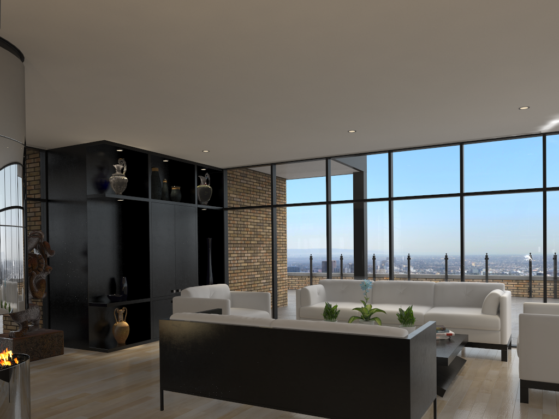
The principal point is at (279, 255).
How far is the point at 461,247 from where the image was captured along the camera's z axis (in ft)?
21.5

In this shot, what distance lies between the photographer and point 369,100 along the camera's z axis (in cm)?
466

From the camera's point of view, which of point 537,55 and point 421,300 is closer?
point 537,55

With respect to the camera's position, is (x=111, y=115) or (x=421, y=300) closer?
(x=111, y=115)

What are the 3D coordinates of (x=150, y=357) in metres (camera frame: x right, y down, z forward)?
(-1.58, 1.25, 5.90)

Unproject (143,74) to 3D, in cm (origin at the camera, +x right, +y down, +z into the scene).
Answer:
(-110, -147, 390)

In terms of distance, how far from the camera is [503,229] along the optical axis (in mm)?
6336

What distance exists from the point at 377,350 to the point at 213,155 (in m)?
5.00

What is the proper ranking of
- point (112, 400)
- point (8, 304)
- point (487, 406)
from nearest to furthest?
point (8, 304) → point (487, 406) → point (112, 400)

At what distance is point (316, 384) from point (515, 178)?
453 centimetres

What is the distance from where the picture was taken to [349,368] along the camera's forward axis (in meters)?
3.14

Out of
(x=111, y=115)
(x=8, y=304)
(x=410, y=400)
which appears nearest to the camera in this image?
(x=410, y=400)

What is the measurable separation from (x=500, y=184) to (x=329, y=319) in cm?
304

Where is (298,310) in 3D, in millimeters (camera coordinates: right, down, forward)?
(264, 771, 6748)

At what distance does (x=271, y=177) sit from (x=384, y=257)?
2.30 metres

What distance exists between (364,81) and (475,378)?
306 cm

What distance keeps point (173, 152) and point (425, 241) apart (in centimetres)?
383

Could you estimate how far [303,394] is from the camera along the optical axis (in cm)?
330

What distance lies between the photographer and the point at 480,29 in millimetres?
3167

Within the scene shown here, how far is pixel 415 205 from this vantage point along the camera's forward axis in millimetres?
6884

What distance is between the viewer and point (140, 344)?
22.0 ft

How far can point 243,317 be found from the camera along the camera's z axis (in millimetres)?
3646

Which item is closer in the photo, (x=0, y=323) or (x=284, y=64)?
(x=284, y=64)
